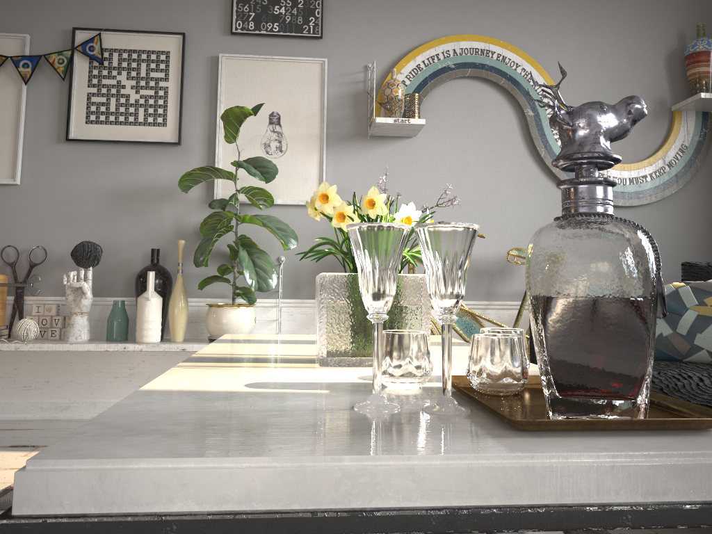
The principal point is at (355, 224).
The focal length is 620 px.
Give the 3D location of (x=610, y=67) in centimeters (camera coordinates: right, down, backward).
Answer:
(146, -90, -352)

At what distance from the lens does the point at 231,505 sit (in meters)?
0.52

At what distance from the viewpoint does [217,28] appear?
332cm

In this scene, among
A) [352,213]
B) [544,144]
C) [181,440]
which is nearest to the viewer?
[181,440]

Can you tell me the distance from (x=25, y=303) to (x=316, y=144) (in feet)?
5.48

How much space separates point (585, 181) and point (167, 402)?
1.89ft

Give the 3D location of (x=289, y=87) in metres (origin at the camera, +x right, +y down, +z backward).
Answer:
(-0.36, -0.74, -3.31)

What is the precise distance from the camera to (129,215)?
318 cm

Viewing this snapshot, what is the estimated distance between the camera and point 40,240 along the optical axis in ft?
10.3

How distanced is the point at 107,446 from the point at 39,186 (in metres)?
2.97

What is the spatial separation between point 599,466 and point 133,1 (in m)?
3.39

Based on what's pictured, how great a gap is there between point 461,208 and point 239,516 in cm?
294

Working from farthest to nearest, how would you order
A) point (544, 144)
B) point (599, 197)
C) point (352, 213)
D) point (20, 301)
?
point (544, 144) → point (20, 301) → point (352, 213) → point (599, 197)

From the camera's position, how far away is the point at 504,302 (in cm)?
329

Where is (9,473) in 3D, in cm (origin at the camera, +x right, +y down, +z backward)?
(-121, 87, -215)

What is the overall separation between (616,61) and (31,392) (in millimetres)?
3598

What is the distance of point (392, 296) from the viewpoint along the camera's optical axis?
0.76m

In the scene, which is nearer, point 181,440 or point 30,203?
point 181,440

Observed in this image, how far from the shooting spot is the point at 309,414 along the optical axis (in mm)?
716

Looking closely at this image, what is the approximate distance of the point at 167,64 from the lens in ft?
10.7

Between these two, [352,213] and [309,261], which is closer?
[352,213]

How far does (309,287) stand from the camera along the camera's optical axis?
3230 millimetres

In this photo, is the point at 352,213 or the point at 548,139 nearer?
the point at 352,213
